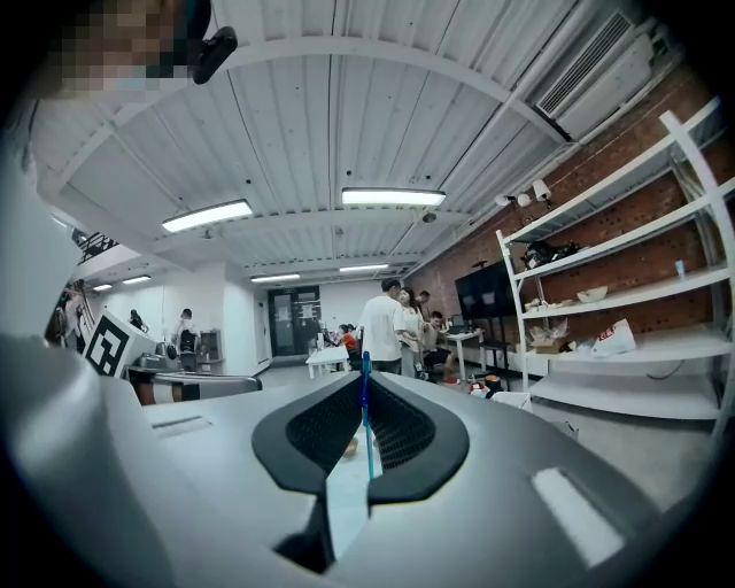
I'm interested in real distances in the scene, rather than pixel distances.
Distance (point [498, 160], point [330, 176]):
2.09 meters.
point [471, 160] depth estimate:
1.61 meters.
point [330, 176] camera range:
1.77 meters.
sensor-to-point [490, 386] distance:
1.72 meters.
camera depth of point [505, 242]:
1.59 meters.
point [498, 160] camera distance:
1.55 meters.
